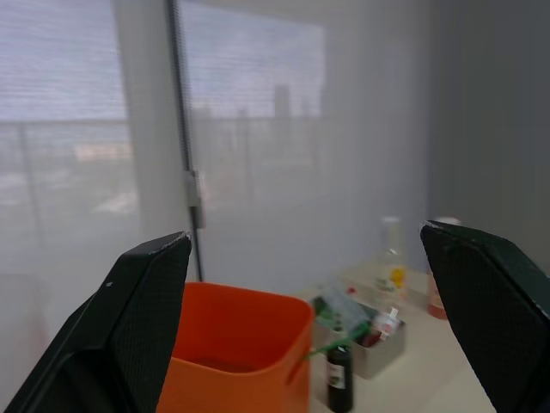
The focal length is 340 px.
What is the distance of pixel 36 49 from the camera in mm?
562

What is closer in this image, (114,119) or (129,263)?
(129,263)

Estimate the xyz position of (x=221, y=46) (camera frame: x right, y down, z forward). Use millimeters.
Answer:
(-113, -346, 744)

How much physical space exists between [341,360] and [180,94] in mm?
580

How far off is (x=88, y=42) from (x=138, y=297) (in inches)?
27.01

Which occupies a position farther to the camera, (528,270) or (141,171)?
(141,171)

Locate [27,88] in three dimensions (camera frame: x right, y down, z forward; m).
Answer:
(-0.411, -0.194, 0.565)

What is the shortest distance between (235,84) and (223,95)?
0.042 metres

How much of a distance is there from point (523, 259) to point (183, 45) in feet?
2.478

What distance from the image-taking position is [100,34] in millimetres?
610

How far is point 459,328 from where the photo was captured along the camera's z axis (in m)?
0.084

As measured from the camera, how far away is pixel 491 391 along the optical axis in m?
0.072

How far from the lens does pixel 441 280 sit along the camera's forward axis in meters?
0.091

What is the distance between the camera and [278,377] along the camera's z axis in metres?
0.344

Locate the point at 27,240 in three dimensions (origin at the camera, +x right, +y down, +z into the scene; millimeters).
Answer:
(-442, 66, 607)

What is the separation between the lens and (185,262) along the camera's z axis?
0.097 m

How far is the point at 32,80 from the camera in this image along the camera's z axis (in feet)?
1.857

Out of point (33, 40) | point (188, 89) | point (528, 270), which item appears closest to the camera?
point (528, 270)

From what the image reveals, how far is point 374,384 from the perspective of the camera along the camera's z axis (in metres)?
0.502

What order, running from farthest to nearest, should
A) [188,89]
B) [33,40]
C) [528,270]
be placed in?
[188,89], [33,40], [528,270]

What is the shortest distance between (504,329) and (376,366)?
1.676 ft

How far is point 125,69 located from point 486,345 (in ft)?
2.367

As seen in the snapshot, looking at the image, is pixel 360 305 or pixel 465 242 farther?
pixel 360 305
